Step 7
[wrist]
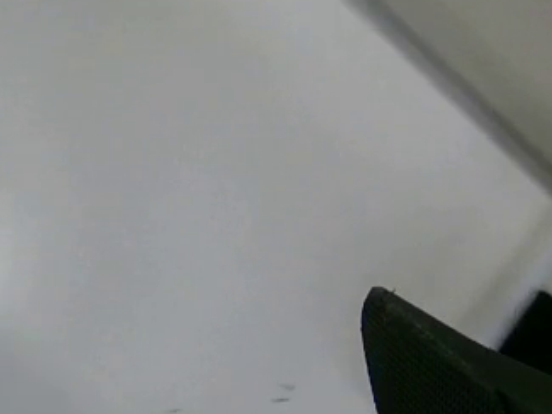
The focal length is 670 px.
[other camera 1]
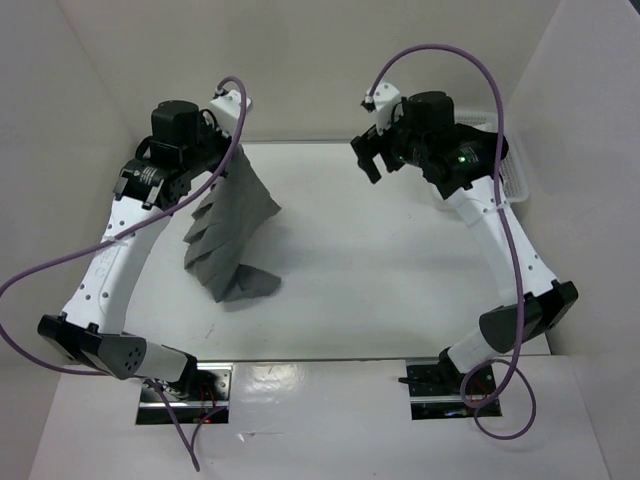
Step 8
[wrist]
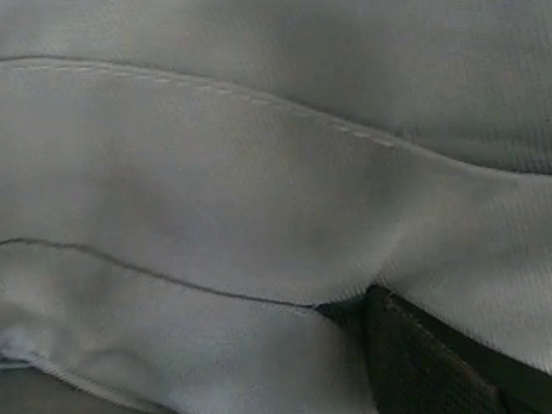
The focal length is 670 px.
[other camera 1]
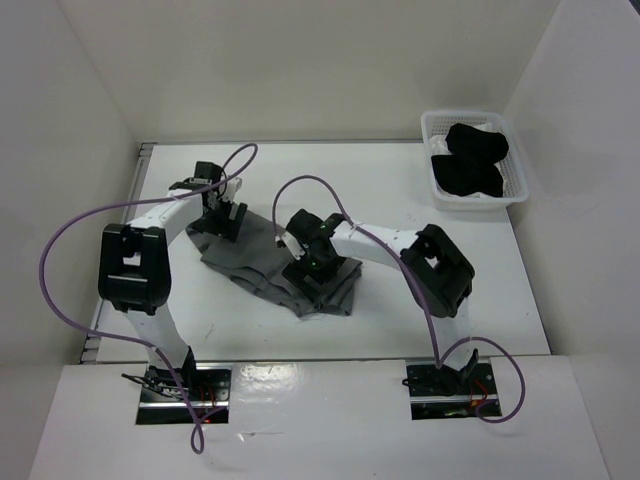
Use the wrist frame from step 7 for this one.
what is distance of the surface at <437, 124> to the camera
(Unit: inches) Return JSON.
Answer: {"result_in": 23.9}
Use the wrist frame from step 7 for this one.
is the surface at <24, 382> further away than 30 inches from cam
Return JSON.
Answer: {"result": false}
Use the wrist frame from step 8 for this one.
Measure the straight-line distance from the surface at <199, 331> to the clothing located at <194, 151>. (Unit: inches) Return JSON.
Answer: {"result_in": 1.7}
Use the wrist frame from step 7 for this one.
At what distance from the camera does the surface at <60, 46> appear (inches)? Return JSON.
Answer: {"result_in": 19.6}
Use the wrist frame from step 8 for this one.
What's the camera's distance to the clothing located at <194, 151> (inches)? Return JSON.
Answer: {"result_in": 4.8}
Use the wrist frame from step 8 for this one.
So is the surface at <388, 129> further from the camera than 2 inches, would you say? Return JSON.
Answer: {"result": true}
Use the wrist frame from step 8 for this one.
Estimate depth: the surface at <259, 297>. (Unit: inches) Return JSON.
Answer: {"result_in": 5.5}
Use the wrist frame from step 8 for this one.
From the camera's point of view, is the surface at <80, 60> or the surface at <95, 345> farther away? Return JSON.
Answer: {"result": "surface at <95, 345>"}
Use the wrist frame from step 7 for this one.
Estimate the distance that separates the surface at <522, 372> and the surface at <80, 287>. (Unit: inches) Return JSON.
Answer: {"result_in": 16.3}
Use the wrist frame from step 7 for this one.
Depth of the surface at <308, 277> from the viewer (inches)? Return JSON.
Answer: {"result_in": 21.1}
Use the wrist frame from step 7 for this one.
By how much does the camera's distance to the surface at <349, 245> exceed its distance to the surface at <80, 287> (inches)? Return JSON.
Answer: {"result_in": 3.3}
